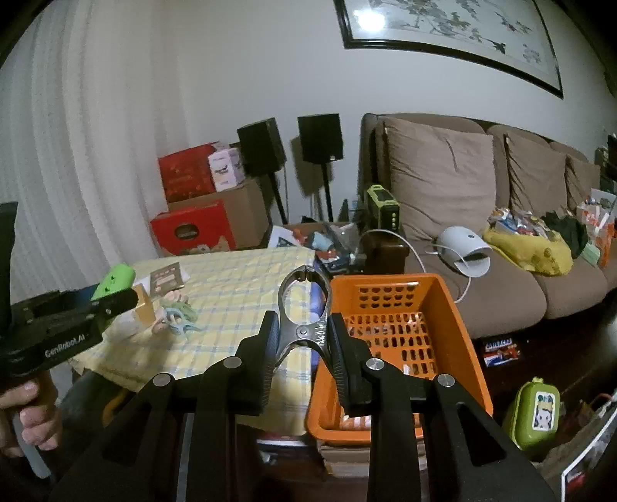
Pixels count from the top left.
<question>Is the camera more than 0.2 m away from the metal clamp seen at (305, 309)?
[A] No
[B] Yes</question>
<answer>B</answer>
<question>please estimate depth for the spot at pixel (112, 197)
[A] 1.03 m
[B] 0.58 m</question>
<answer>B</answer>
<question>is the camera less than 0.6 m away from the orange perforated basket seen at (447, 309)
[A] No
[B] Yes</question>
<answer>B</answer>
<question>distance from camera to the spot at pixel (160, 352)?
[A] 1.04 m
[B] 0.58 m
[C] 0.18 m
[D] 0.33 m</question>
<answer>D</answer>
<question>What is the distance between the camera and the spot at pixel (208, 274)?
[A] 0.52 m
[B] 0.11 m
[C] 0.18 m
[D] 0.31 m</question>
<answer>A</answer>
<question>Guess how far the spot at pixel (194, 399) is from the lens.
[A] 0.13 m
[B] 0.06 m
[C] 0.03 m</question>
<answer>B</answer>
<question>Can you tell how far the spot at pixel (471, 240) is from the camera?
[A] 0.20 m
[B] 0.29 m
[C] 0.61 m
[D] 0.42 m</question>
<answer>C</answer>
